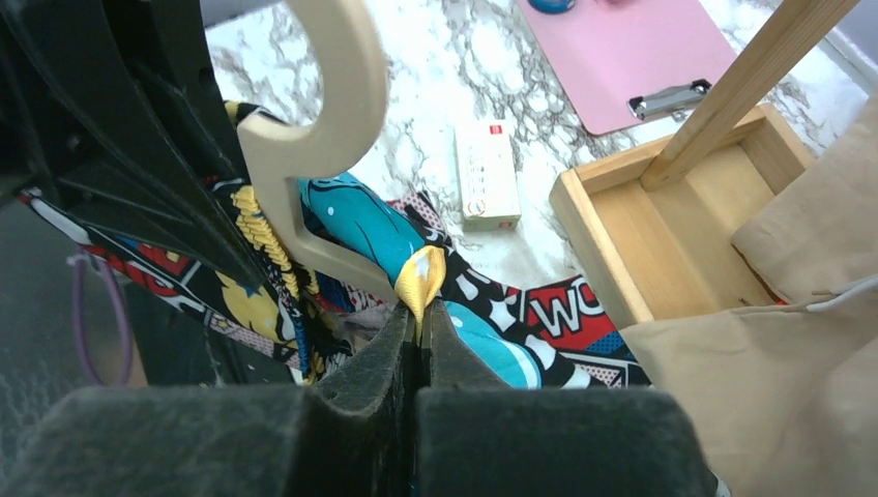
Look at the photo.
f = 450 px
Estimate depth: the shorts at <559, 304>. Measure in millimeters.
381
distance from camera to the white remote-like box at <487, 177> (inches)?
17.5
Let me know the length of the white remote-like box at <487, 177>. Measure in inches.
4.5
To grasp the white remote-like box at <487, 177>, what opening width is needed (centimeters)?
5.5
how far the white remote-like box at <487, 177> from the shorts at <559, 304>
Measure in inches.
5.7
